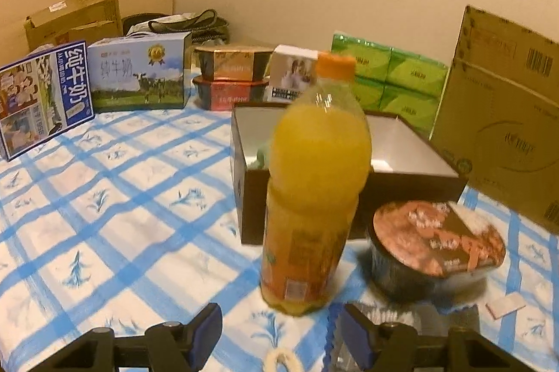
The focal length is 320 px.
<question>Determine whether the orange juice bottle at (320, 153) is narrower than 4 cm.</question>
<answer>no</answer>
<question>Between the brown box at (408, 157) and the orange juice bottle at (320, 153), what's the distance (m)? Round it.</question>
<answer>0.42 m</answer>
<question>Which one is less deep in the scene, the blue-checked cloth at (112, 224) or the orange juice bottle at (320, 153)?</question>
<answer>the orange juice bottle</answer>
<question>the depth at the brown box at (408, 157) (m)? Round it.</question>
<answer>0.59 m</answer>
